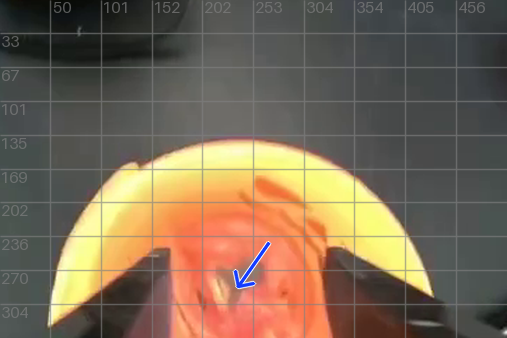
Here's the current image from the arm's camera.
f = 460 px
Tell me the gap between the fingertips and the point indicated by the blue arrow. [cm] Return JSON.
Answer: {"value_cm": 17.1}
